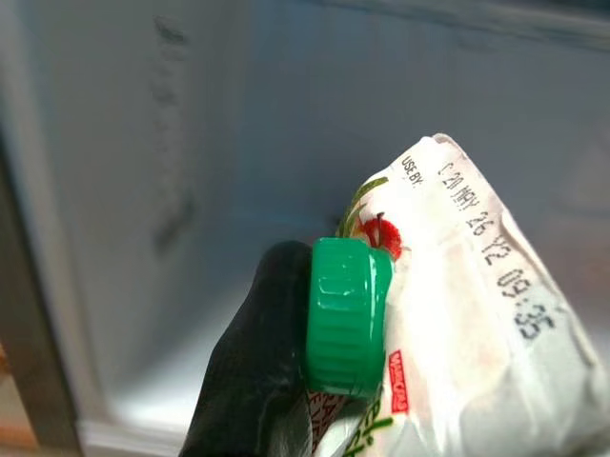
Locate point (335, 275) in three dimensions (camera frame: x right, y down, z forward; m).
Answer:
(0.005, 0.009, 0.067)

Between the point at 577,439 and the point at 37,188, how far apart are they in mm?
132

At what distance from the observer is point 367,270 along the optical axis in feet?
0.22

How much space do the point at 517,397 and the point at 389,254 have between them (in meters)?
0.03

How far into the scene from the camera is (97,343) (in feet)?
0.47

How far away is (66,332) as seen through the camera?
0.442 ft

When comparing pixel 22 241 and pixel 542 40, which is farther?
pixel 542 40

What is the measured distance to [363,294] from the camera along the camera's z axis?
65 mm

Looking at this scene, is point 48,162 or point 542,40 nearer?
point 48,162

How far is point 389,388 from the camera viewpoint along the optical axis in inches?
2.39

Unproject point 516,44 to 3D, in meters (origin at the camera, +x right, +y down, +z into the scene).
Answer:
(0.136, -0.117, 0.246)

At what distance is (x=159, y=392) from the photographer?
17.9 centimetres

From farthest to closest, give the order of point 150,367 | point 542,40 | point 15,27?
point 542,40, point 150,367, point 15,27

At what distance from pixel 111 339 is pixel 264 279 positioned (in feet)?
0.37

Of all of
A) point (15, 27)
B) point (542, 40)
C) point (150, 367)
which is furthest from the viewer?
point (542, 40)

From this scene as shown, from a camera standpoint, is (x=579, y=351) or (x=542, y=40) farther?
(x=542, y=40)

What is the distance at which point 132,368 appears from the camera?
0.17m

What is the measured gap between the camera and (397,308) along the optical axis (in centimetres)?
6.4

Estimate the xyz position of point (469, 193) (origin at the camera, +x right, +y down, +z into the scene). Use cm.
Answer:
(3.0, -0.6, 7.0)

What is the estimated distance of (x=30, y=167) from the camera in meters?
0.10

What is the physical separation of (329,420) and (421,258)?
0.04 metres

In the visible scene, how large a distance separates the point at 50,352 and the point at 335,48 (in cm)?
23.4

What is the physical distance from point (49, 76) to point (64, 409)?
0.14 meters
